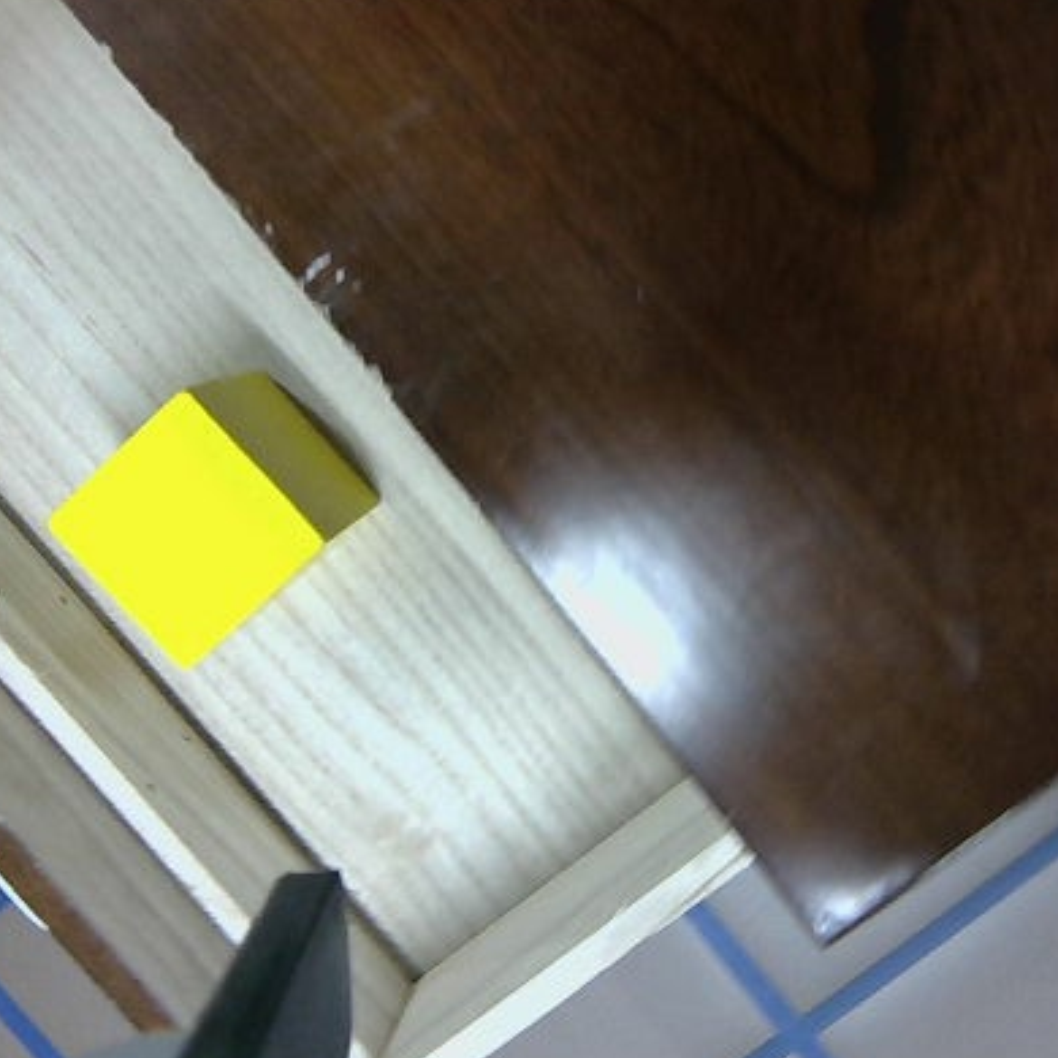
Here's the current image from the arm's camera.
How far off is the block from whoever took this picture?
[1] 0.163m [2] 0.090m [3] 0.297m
3

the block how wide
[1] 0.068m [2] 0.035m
1

